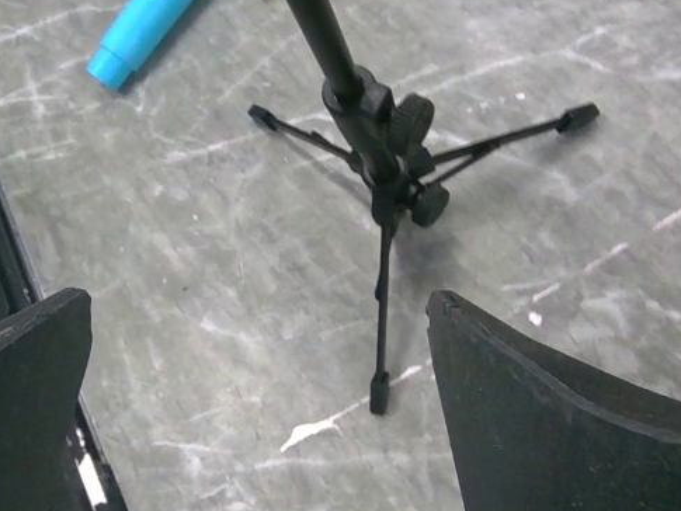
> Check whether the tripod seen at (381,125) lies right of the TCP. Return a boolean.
True
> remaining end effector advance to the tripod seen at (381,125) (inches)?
3.1 in
